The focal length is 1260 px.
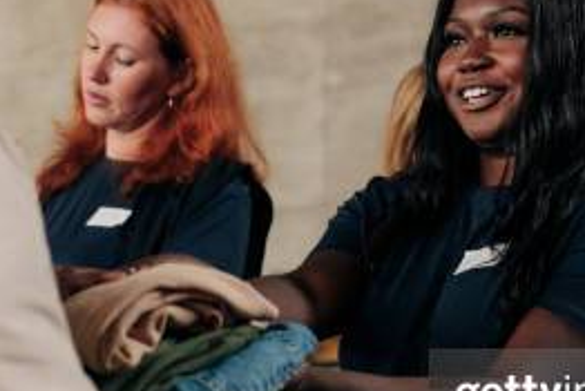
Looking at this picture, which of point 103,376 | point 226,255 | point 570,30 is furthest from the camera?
point 226,255

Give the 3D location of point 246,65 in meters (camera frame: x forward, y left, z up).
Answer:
(4.58, 0.16, 0.47)

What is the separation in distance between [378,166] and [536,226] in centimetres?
296

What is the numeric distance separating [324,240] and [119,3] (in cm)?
53

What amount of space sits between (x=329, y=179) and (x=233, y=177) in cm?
257

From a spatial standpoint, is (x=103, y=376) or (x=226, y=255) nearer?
(x=103, y=376)

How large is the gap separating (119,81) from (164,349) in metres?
0.98

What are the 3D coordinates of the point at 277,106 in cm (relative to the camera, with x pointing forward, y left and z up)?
(450, 5, 32)

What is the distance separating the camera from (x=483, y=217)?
4.67 feet

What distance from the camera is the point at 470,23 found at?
1455 millimetres

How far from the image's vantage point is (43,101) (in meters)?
4.40

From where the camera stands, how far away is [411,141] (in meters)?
1.61

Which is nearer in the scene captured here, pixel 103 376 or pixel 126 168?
pixel 103 376

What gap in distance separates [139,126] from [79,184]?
12 centimetres

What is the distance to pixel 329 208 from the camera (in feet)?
14.2

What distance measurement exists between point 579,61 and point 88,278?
0.64 metres

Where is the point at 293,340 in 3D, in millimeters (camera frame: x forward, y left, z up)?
(1003, -1, -116)

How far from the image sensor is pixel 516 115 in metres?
1.42

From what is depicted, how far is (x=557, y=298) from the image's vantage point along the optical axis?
1.26 meters

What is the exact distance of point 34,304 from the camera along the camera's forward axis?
2.45 feet

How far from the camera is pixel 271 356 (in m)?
0.97

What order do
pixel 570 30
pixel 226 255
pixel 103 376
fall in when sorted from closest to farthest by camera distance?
pixel 103 376
pixel 570 30
pixel 226 255
